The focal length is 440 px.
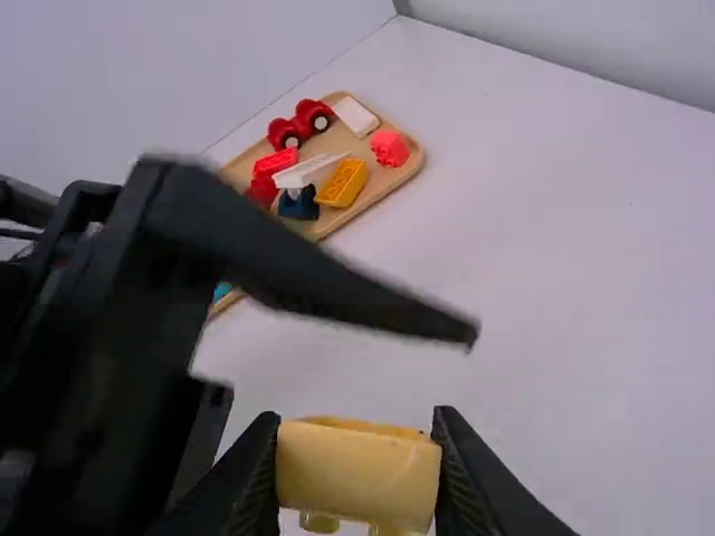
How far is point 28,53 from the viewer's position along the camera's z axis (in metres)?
0.585

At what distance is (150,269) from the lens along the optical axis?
10.3cm

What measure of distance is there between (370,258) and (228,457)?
13.99 inches

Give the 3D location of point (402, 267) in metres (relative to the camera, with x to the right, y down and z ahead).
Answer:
(0.040, -0.005, 0.397)

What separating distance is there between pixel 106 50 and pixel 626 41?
65.5 cm

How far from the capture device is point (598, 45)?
45.0 centimetres

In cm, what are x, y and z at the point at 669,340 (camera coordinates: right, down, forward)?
(19.2, 4.1, 26.8)

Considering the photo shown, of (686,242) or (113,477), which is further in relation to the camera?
(686,242)

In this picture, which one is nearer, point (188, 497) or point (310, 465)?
point (188, 497)

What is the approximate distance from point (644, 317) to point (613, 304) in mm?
20

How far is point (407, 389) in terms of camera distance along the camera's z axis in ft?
1.059

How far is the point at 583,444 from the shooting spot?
25.3 cm

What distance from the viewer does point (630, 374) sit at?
26.5 centimetres

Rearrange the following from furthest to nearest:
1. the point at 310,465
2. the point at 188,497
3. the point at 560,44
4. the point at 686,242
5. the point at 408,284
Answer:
the point at 560,44 > the point at 408,284 > the point at 686,242 > the point at 310,465 > the point at 188,497

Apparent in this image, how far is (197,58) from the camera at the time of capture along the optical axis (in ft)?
2.194

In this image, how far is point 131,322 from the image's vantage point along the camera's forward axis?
0.328 feet

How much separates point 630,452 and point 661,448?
0.016 meters

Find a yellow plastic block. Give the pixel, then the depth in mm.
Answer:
[358, 475], 83 mm
